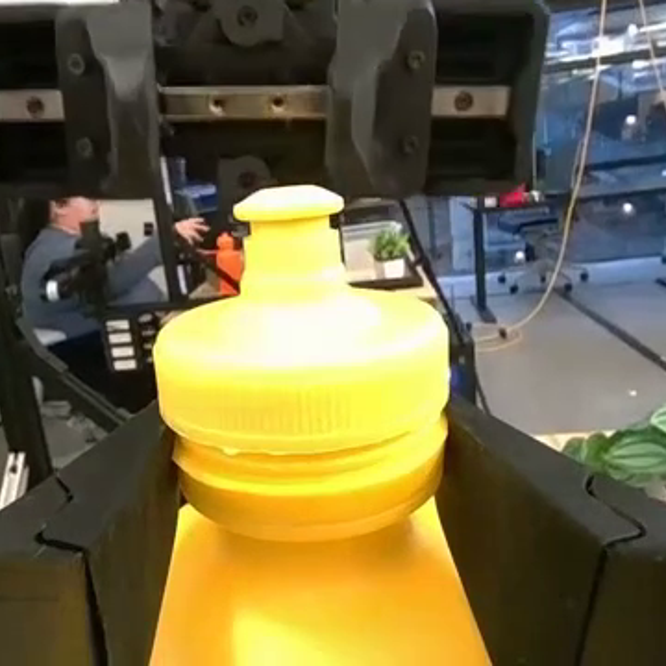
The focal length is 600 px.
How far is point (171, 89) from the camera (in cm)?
19.2
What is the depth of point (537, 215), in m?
4.174
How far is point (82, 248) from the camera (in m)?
1.863
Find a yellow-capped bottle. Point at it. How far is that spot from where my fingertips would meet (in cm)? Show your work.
Where the fingertips would meet: pixel (317, 430), depth ≈ 10.9 cm
Yellow-capped bottle: pixel (302, 367), depth ≈ 7.4 cm
Forward = object depth - fingertip depth = 7.4 - 10.9 = -3.5 cm
Right of the fingertips ≈ -0.5 cm
Down from the fingertips ≈ -1.4 cm
Total distance = √(forward² + right² + down²) = √((-3.5)² + (-0.5)² + (-1.4)²) = 3.8 cm
